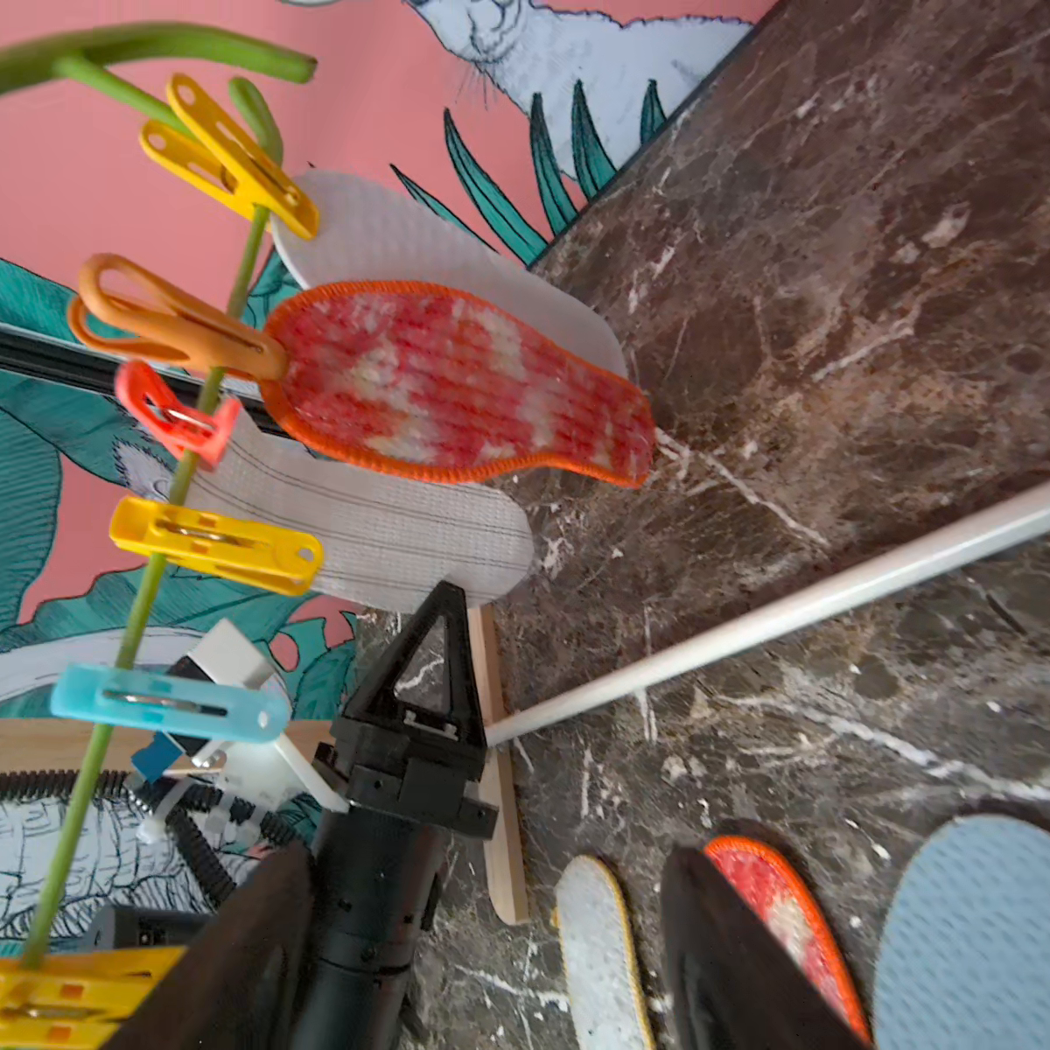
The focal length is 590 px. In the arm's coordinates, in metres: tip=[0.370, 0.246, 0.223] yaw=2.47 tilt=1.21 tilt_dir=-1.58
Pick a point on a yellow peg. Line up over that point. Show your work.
Yellow peg: at (45, 994)
Spot straight below the gripper: (1008, 831)
Offset right in the image ≈ -0.093 m
Offset up in the image ≈ -0.029 m
Image right, in the arm's axes = (cos(yaw), sin(yaw)) = (cos(2.47), sin(2.47)) = (-0.783, 0.622)
Image up, in the arm's axes = (-sin(yaw), cos(yaw)) = (-0.622, -0.783)
Move = offset right × image right + offset up × image up = -0.093 × (-0.783, 0.622) + (-0.029) × (-0.622, -0.783) = (0.091, -0.035) m
Goal = tip + move = (0.370, 0.246) + (0.091, -0.035) = (0.461, 0.211) m
Length of the move = √(0.091² + (-0.035)²) = 0.097 m
Lined up before moving (within 0.02 m)? 0.097 ≥ 0.02, so no
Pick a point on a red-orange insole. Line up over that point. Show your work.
Red-orange insole: at (463, 389)
Spot straight below the gripper: (1008, 831)
Offset right in the image ≈ -0.089 m
Offset up in the image ≈ 0.154 m
Image right, in the arm's axes = (cos(yaw), sin(yaw)) = (cos(2.47), sin(2.47)) = (-0.783, 0.622)
Image up, in the arm's axes = (-sin(yaw), cos(yaw)) = (-0.622, -0.783)
Move = offset right × image right + offset up × image up = -0.089 × (-0.783, 0.622) + 0.154 × (-0.622, -0.783) = (-0.026, -0.176) m
Goal = tip + move = (0.370, 0.246) + (-0.026, -0.176) = (0.344, 0.070) m
Length of the move = √((-0.026)² + (-0.176)²) = 0.178 m
Lined up before moving (within 0.02 m)? 0.178 ≥ 0.02, so no
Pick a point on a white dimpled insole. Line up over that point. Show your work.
White dimpled insole: at (416, 246)
Spot straight below the gripper: (1008, 831)
Offset right in the image ≈ -0.081 m
Offset up in the image ≈ 0.204 m
Image right, in the arm's axes = (cos(yaw), sin(yaw)) = (cos(2.47), sin(2.47)) = (-0.783, 0.622)
Image up, in the arm's axes = (-sin(yaw), cos(yaw)) = (-0.622, -0.783)
Move = offset right × image right + offset up × image up = -0.081 × (-0.783, 0.622) + 0.204 × (-0.622, -0.783) = (-0.063, -0.210) m
Goal = tip + move = (0.370, 0.246) + (-0.063, -0.210) = (0.307, 0.036) m
Length of the move = √((-0.063)² + (-0.210)²) = 0.219 m
Lined up before moving (within 0.02 m)? 0.219 ≥ 0.02, so no
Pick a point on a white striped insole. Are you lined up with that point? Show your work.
White striped insole: at (373, 537)
Spot straight below the gripper: (1008, 831)
Offset right in the image ≈ -0.154 m
Offset up in the image ≈ 0.112 m
Image right, in the arm's axes = (cos(yaw), sin(yaw)) = (cos(2.47), sin(2.47)) = (-0.783, 0.622)
Image up, in the arm's axes = (-sin(yaw), cos(yaw)) = (-0.622, -0.783)
Move = offset right × image right + offset up × image up = -0.154 × (-0.783, 0.622) + 0.112 × (-0.622, -0.783) = (0.051, -0.183) m
Goal = tip + move = (0.370, 0.246) + (0.051, -0.183) = (0.421, 0.063) m
Length of the move = √(0.051² + (-0.183)²) = 0.190 m
Lined up (within 0.02 m)? 0.190 ≥ 0.02, so no
